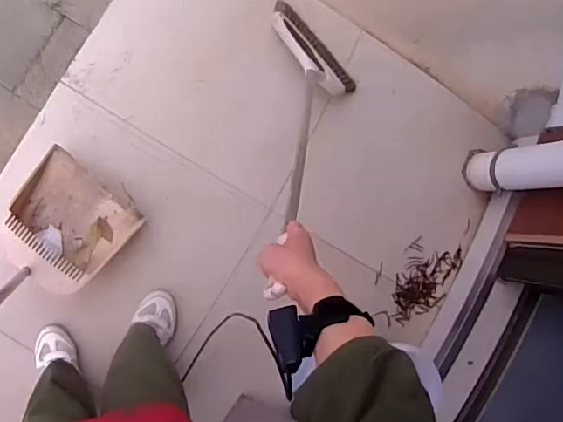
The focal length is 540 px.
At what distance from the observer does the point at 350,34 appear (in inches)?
53.66

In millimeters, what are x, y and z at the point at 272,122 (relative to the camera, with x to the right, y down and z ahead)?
(-21, -208, 1272)

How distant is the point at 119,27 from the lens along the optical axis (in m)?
1.194

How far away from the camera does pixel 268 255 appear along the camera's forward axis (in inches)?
26.06

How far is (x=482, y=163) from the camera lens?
1434 mm

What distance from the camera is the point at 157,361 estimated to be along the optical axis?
42.57 inches

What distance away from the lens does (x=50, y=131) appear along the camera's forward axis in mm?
1146

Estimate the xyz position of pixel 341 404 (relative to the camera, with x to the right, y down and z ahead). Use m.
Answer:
(0.060, 0.170, 0.454)

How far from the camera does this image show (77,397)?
105.5cm

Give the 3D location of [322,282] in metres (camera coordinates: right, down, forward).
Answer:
(0.048, 0.081, 0.609)

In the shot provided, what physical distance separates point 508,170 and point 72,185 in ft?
3.674

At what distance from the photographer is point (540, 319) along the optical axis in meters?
1.392

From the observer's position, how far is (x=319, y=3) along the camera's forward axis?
133.4 centimetres
